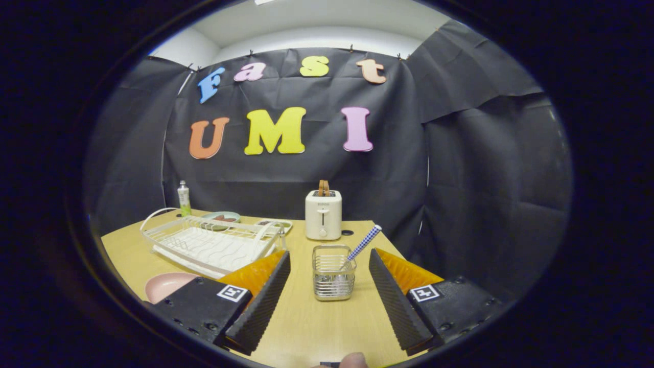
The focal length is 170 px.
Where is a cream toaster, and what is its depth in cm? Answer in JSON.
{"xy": [323, 207], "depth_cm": 53.4}
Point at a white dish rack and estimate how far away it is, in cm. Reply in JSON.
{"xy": [214, 252], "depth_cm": 34.6}
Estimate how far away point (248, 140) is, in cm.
83.1
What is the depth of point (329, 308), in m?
0.218
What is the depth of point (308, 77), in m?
0.820
